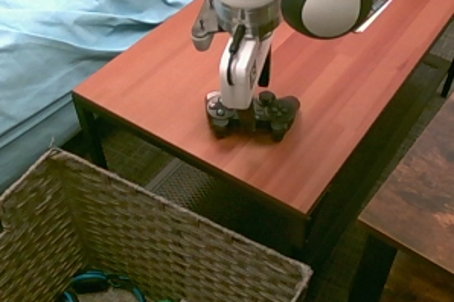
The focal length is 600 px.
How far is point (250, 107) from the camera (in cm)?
83.0
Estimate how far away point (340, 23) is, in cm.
62.9
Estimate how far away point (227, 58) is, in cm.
73.0
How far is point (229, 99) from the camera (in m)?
0.760
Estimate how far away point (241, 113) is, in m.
0.850
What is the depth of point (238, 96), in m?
0.753
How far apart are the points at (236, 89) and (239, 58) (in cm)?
3.9
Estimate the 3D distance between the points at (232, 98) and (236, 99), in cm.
0.6
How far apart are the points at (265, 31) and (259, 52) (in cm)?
4.5
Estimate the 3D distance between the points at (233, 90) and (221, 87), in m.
0.016
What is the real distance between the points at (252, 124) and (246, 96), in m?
0.124
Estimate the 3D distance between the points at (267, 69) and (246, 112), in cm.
9.5
